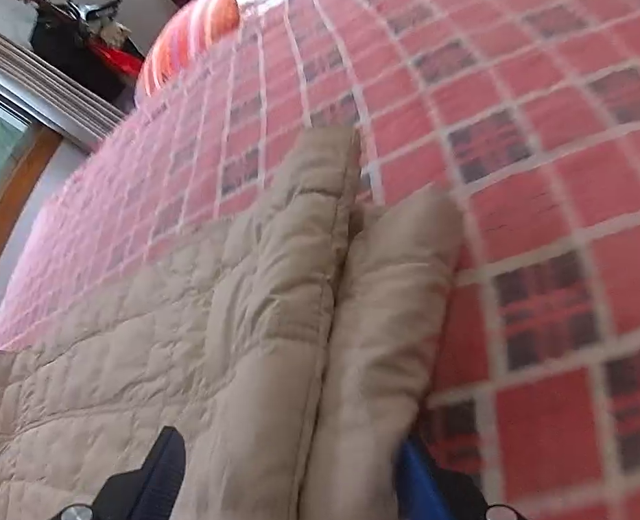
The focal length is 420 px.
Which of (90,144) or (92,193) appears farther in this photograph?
(90,144)

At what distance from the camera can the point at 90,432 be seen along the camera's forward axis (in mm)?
223

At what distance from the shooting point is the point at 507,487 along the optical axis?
0.402ft

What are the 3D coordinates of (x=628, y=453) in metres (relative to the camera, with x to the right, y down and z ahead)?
(0.109, 0.060, 0.105)

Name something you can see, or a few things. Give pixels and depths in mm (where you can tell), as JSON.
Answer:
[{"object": "bedspread", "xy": [630, 224], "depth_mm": 145}, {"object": "jacket", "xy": [149, 349]}]

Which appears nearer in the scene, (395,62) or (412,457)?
(412,457)

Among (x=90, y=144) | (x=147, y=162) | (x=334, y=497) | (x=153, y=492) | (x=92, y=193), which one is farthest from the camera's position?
(x=90, y=144)

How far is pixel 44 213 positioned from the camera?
3.033 ft

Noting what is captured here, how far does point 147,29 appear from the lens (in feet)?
8.36

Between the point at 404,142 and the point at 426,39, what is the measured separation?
121mm

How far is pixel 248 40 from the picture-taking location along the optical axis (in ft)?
1.80

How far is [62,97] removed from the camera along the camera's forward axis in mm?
1841

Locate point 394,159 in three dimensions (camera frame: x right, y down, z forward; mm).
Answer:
(43, -60, 242)

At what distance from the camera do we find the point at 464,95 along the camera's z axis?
0.24m

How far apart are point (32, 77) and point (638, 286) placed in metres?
2.47

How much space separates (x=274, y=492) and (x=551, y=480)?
0.315 ft

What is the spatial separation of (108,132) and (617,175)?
93.59 inches

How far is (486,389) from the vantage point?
148 millimetres
